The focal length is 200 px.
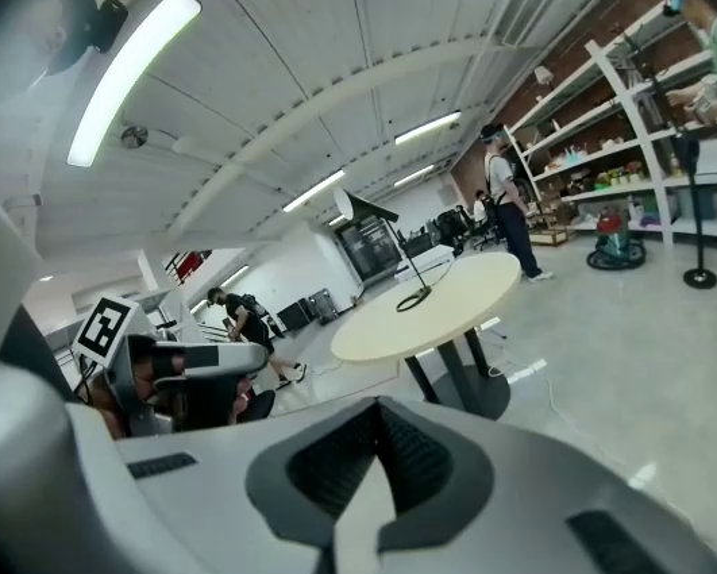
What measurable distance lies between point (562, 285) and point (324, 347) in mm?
3391

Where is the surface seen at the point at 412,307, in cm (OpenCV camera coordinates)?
(22.3, 8.4, 81.5)

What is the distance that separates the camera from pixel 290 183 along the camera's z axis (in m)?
3.237

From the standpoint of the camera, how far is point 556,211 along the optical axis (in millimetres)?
2087

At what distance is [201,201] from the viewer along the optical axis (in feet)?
6.916

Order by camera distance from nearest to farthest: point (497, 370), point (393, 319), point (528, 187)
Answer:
point (393, 319), point (497, 370), point (528, 187)

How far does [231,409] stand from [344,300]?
504.3cm

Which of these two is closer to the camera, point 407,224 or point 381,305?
point 381,305

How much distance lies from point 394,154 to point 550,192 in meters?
3.005

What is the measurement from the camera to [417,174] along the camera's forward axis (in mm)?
4734

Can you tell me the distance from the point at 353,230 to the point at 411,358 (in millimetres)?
4678

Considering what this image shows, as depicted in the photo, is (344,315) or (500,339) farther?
(344,315)

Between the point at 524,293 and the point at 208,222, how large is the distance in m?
4.328

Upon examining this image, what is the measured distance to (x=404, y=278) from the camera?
1.775 m

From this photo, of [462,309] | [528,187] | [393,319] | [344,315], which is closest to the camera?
[462,309]

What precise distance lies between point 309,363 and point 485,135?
360.7 centimetres

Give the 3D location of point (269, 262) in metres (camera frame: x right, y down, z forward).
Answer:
(-2.322, -0.642, 5.118)

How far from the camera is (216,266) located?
166.68 inches

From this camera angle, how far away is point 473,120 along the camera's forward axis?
3.226 meters

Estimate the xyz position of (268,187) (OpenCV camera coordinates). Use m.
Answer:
(-1.456, -1.593, 2.979)

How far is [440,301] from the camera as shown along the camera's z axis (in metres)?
0.705

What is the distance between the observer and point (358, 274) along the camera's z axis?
559.8 centimetres

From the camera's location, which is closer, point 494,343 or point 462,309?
point 462,309
